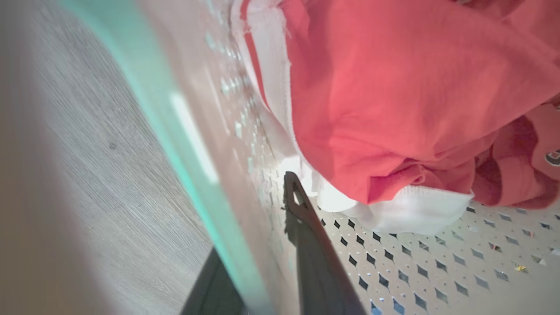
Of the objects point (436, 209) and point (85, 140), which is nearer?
point (436, 209)

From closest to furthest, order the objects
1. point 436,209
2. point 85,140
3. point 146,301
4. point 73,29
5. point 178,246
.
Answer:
1. point 436,209
2. point 73,29
3. point 85,140
4. point 178,246
5. point 146,301

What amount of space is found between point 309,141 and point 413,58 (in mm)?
64

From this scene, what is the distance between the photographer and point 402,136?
0.113 meters

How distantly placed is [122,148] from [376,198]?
0.344 metres

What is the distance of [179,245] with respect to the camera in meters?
0.413

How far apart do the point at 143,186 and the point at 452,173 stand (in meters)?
0.393

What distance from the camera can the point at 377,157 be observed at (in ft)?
0.397

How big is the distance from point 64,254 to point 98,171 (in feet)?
0.741

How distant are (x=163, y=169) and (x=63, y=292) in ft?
1.375

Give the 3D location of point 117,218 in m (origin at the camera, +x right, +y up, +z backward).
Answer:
(-0.282, -0.118, -0.366)

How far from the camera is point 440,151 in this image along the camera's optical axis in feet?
0.391

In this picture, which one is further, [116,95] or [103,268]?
[103,268]

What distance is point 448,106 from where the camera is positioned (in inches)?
4.22

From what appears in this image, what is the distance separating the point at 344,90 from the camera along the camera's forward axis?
0.101 m

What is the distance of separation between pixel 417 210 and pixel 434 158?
0.041 metres

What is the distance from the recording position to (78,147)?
0.301 meters

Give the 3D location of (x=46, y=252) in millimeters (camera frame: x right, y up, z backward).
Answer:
(-444, -192, -380)

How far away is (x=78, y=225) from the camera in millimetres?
362

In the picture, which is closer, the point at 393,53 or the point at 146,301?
the point at 393,53

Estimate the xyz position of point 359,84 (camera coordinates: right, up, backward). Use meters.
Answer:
(0.038, 0.032, -0.102)

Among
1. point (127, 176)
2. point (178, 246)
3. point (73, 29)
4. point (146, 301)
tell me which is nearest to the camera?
point (73, 29)

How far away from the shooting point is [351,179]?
120 millimetres
